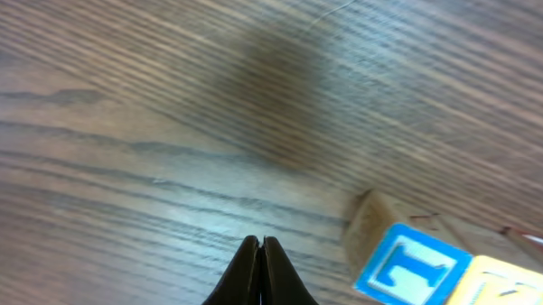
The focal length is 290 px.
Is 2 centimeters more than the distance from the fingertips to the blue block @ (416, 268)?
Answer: no
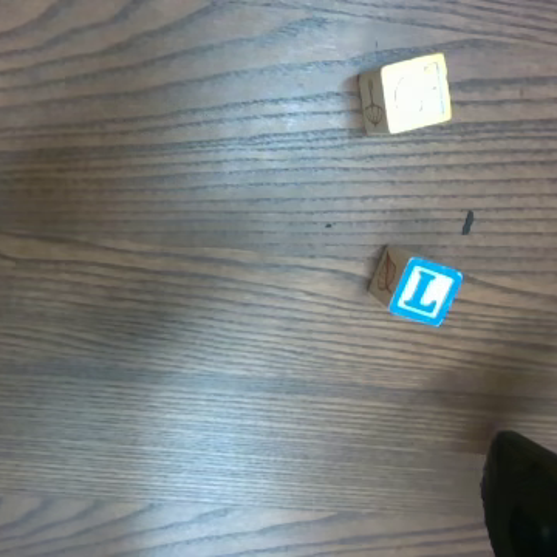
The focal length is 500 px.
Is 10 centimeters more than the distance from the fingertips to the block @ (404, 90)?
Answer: no
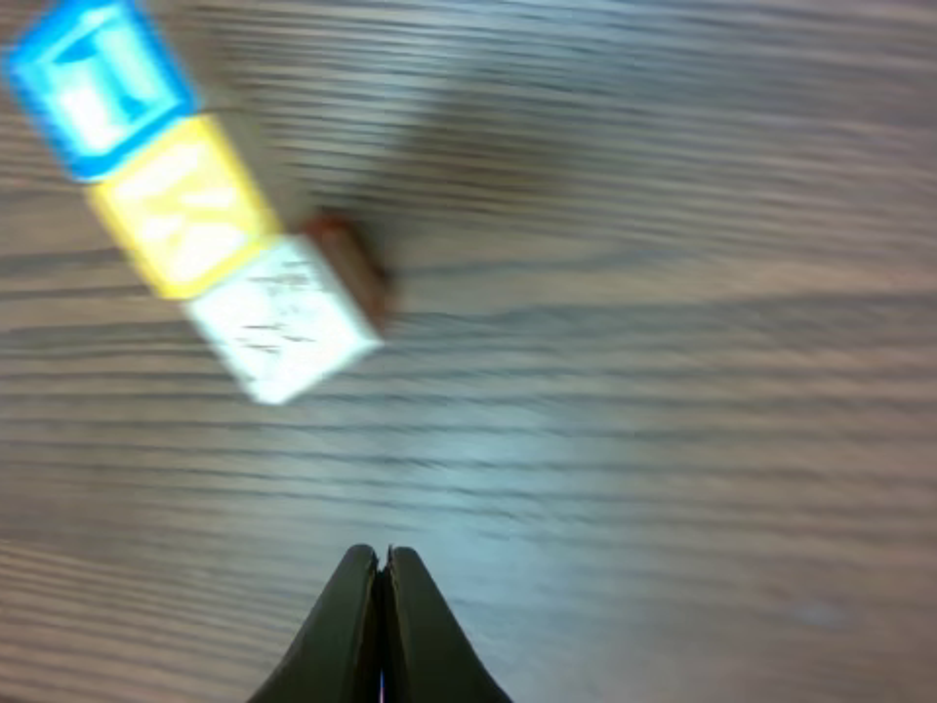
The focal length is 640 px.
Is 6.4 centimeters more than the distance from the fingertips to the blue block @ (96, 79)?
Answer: no
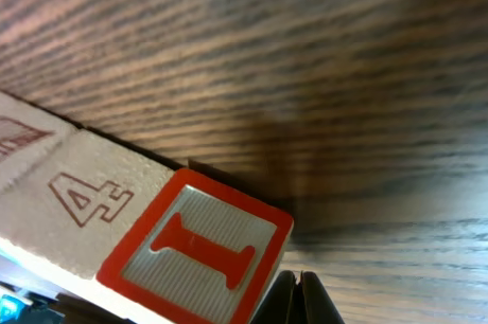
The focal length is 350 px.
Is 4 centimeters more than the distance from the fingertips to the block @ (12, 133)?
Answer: no
